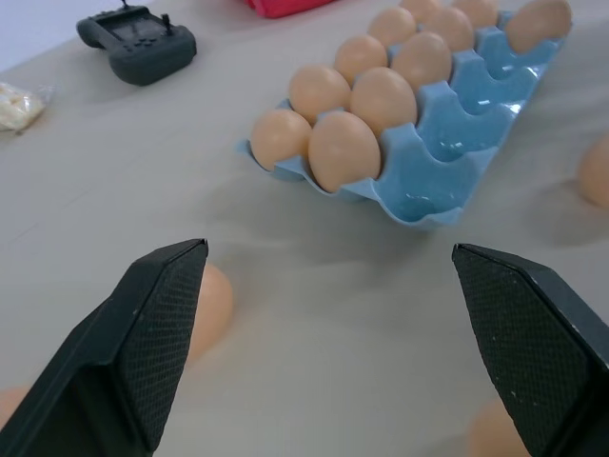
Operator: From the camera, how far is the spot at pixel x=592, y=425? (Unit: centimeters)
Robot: Looking through the camera, the spot at pixel x=592, y=425 is about 5.7 centimetres away.
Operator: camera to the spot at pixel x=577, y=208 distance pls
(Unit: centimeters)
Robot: The spot at pixel x=577, y=208 has a depth from the camera of 19.9 centimetres.
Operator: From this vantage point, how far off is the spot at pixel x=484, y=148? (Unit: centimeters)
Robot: From the lens, the spot at pixel x=484, y=148 is about 21.7 centimetres away.
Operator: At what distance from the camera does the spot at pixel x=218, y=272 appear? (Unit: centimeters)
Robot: From the look of it, the spot at pixel x=218, y=272 is 18.4 centimetres from the camera.
